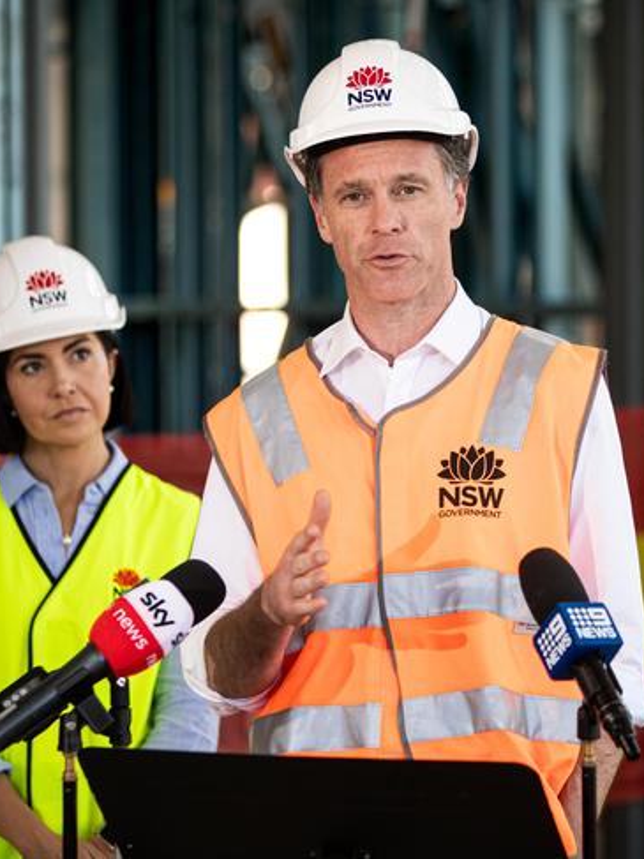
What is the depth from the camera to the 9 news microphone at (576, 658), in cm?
344.8
